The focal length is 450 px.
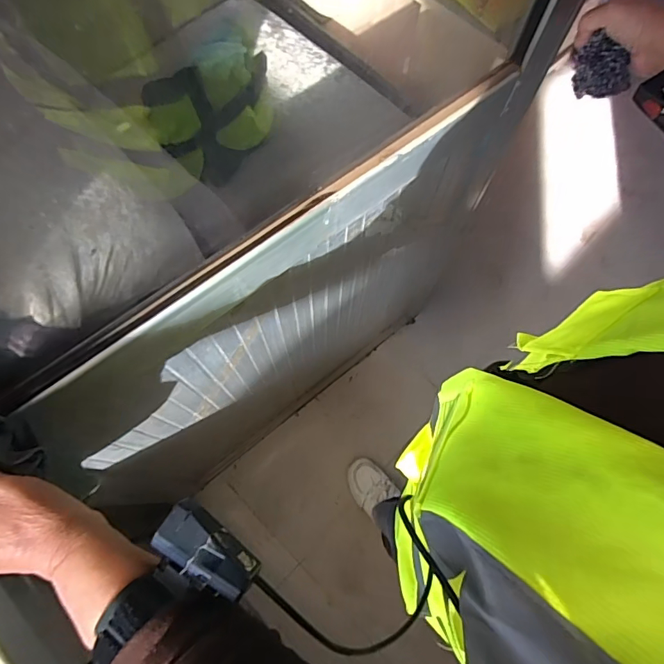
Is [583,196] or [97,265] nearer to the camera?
[97,265]

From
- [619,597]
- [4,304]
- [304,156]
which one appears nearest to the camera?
[619,597]

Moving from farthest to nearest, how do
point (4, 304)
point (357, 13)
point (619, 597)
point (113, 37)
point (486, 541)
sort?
point (357, 13) → point (113, 37) → point (4, 304) → point (486, 541) → point (619, 597)

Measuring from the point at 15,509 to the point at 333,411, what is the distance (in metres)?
1.06

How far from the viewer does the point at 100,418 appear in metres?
0.51

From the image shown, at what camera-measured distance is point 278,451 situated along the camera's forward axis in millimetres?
1251

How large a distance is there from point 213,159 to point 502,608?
1012 millimetres

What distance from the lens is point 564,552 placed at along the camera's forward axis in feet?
0.55

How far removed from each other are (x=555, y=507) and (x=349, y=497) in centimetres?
111.2

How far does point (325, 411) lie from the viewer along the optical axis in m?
1.31

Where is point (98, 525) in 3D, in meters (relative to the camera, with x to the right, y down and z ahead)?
(-0.158, 0.132, 0.303)

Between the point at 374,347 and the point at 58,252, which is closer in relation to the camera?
the point at 58,252

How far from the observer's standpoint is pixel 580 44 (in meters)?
0.48

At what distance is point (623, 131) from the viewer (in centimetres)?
152.2

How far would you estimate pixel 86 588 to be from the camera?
27.1cm

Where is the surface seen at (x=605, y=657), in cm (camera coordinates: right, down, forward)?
(8.3, 9.8, 13.5)

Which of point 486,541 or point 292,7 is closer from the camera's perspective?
point 486,541

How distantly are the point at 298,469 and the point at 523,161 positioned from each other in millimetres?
1302

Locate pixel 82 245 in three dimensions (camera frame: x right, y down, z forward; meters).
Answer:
(-0.269, -0.094, 0.482)

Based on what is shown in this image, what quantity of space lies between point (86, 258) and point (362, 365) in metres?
0.95

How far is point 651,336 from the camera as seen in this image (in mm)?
221

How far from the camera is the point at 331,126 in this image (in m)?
1.08

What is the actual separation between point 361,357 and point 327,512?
443 mm
